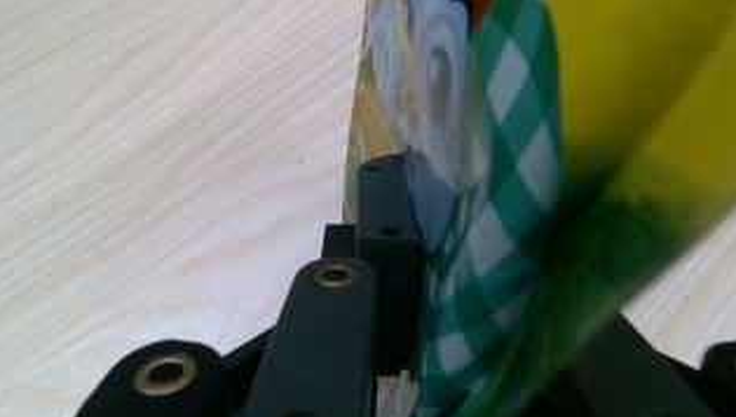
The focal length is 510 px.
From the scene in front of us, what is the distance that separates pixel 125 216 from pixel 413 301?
0.477 ft

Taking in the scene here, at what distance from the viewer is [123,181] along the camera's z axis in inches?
7.90

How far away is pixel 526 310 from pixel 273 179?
15.1 cm

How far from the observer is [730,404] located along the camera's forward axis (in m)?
0.056

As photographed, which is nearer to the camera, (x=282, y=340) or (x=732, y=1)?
(x=732, y=1)

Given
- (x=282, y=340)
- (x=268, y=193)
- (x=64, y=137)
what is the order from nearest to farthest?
(x=282, y=340) → (x=268, y=193) → (x=64, y=137)

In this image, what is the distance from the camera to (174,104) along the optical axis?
22.2cm

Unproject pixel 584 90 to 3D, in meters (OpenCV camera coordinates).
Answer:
(0.018, -0.010, 0.043)

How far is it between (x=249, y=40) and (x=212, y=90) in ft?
0.111

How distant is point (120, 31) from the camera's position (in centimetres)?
25.1

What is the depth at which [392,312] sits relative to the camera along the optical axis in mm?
86

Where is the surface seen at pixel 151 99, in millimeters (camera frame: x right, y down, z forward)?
(-95, -48, 224)

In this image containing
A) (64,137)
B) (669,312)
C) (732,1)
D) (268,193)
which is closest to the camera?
(732,1)

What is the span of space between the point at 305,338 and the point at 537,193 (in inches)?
1.34

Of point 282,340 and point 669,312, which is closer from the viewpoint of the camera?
point 282,340

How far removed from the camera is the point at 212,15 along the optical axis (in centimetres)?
25.3

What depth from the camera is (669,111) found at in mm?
40

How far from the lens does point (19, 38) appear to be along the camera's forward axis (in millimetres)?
253

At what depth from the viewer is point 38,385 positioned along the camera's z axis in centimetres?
16.0

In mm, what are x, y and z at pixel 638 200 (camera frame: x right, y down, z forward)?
(24, -1, 45)

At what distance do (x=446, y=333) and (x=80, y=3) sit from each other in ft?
0.930

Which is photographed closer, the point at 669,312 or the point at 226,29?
the point at 669,312

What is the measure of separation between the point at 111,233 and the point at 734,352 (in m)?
0.189
